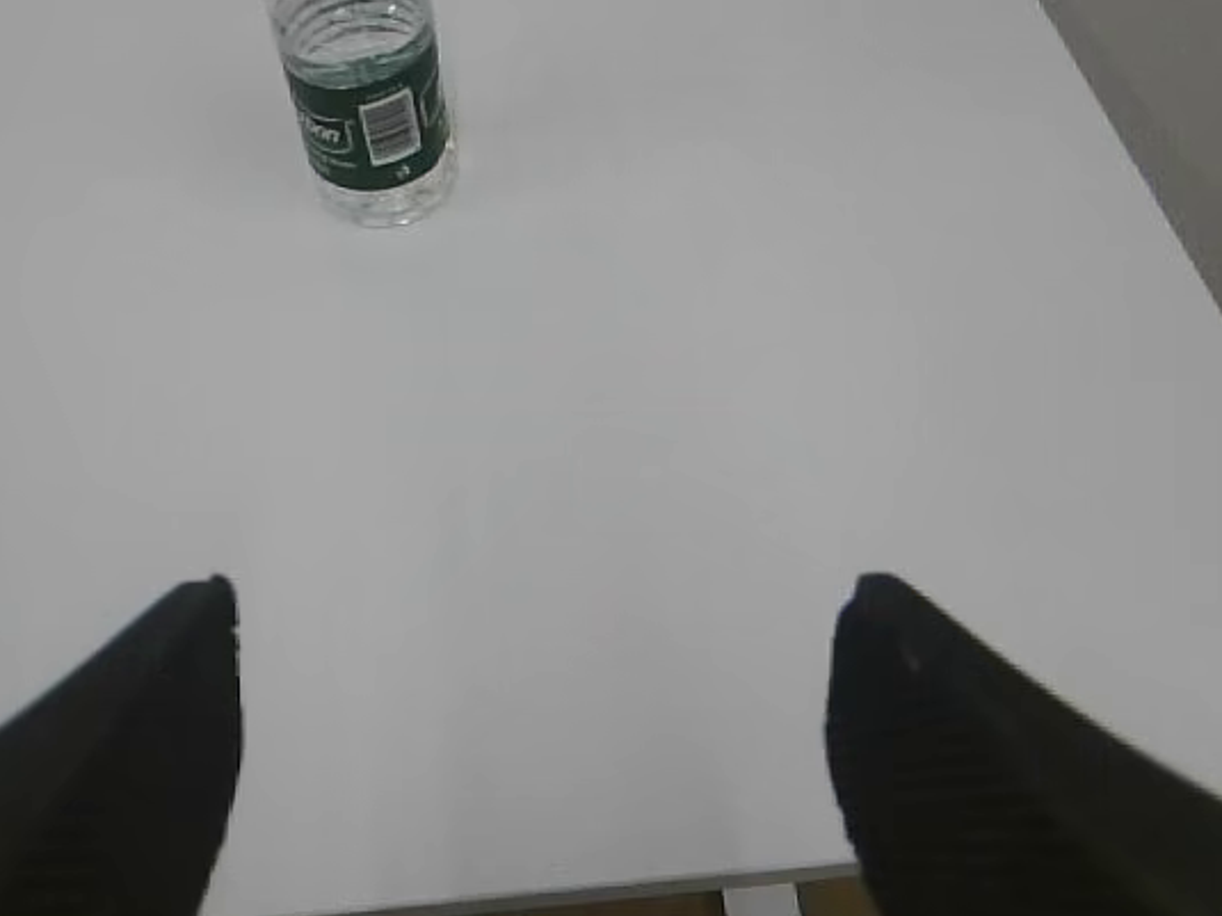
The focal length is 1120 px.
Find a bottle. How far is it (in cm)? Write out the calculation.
Pixel: (359, 69)
Endpoints: (279, 58), (435, 31)
Span in pixels = sqrt((435 - 279)**2 + (58 - 31)**2) = 158 px
True span ~ 5.7 cm
Distance = focal length * true span / span in pixels = 1120 * 5.7 / 158 = 40.4 cm
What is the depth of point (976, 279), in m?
0.437
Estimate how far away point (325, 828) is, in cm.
32.6
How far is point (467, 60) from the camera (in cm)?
53.1
